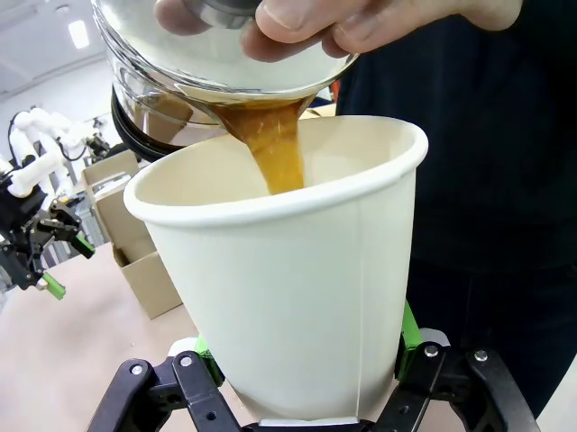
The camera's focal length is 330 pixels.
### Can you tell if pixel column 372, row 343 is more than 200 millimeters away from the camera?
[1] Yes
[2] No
[2]

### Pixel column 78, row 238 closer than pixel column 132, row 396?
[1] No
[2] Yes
[1]

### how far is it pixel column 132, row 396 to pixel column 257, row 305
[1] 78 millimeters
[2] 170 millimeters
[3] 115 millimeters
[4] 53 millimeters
[4]

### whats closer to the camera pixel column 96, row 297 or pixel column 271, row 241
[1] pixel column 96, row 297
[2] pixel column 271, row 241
[2]

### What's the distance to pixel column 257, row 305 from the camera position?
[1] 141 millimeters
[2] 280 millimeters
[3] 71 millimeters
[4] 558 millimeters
[3]

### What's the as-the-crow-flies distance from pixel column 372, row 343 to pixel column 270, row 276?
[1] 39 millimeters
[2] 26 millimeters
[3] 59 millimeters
[1]

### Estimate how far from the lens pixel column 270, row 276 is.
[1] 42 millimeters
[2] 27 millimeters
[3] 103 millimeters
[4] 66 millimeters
[4]

